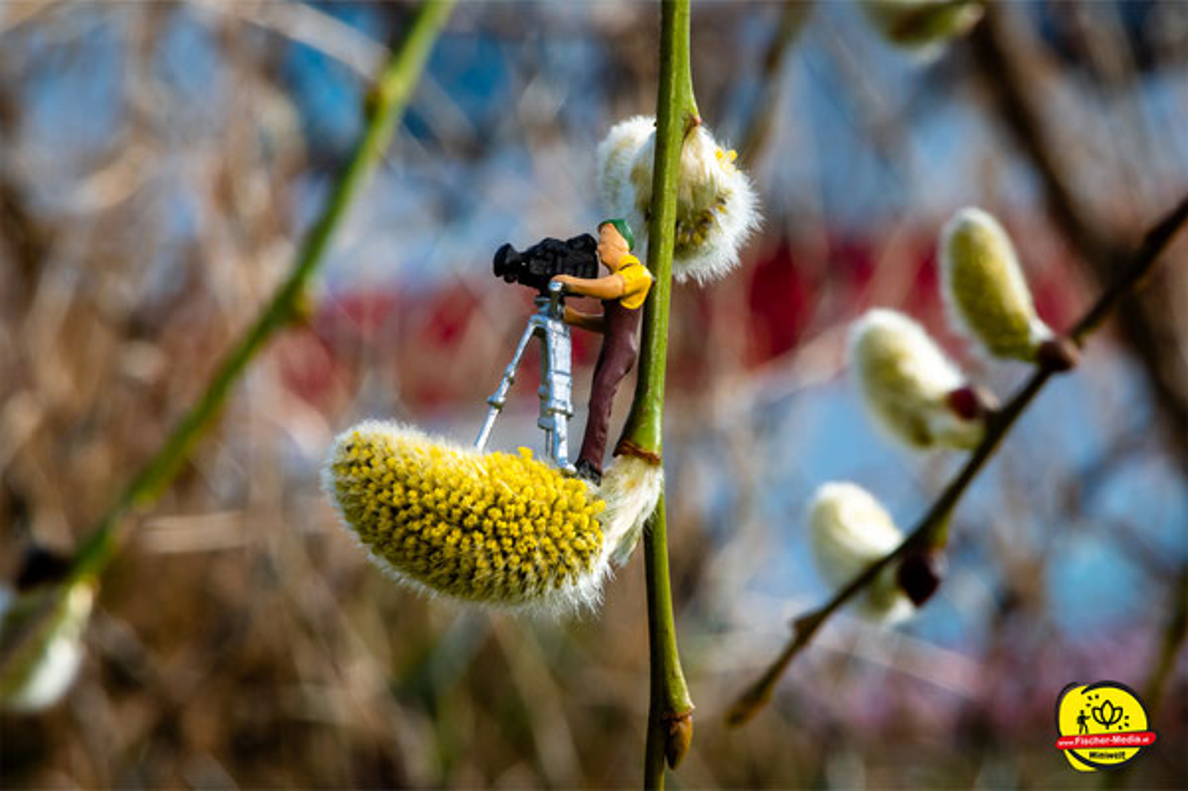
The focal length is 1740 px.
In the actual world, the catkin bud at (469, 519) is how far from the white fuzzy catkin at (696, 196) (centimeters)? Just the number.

3.2

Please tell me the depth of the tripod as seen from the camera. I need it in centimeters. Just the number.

12.9

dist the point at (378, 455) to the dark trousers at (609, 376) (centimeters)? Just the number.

1.8

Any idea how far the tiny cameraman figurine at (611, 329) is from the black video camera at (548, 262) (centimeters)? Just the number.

0.7

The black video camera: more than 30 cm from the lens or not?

no

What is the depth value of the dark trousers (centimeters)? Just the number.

12.9

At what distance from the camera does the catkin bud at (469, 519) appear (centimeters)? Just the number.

12.5

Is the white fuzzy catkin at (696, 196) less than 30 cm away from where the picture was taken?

yes

